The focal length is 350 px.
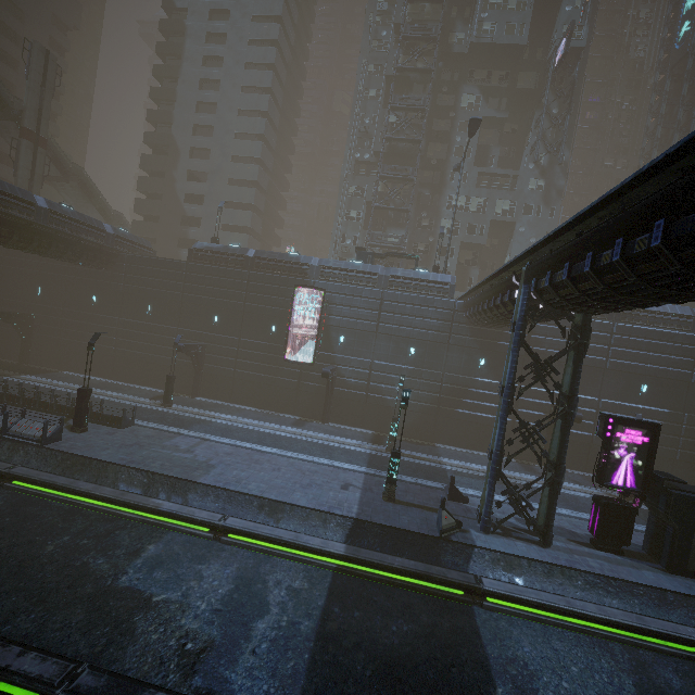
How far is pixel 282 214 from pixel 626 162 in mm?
64180

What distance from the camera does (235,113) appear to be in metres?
45.4

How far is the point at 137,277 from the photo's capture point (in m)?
32.2

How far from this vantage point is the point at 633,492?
15430 mm

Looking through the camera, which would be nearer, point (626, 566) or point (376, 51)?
point (626, 566)

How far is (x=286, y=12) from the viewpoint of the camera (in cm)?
4559

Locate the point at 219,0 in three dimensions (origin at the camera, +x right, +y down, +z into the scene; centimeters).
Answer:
(-1671, -4543, 4550)

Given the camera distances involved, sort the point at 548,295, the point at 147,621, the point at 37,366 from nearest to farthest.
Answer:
the point at 147,621 < the point at 548,295 < the point at 37,366

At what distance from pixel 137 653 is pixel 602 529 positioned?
18.0 m

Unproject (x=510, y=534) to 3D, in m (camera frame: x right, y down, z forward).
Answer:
(7.39, 8.46, 15.70)

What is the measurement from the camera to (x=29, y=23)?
44250mm

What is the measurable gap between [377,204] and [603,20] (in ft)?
207

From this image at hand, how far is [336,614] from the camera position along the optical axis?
11078 millimetres

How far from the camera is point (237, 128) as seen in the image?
45469mm

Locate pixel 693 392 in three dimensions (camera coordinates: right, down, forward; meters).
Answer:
(26.27, 3.42, 26.39)

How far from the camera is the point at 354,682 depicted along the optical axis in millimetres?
8984

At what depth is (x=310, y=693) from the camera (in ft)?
28.0

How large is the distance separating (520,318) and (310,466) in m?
13.4

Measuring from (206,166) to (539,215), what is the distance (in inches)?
1669

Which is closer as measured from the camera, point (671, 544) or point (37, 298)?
point (671, 544)

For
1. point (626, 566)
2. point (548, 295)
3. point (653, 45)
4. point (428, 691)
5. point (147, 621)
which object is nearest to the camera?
point (428, 691)

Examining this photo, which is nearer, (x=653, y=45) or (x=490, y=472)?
(x=490, y=472)

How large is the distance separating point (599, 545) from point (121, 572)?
19224mm
